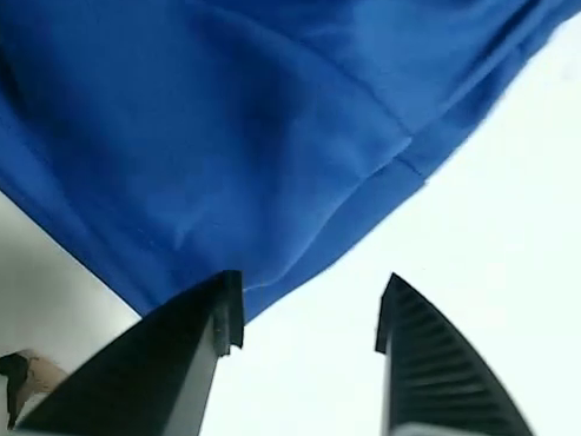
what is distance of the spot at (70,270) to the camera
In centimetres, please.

Approximately 17.4cm

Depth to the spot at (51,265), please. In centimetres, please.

Approximately 17.2cm

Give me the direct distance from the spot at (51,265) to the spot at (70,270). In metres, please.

Approximately 0.006m

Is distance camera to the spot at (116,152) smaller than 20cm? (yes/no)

Yes

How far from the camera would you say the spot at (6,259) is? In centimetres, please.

Approximately 16.8cm

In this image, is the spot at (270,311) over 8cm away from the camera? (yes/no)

Yes

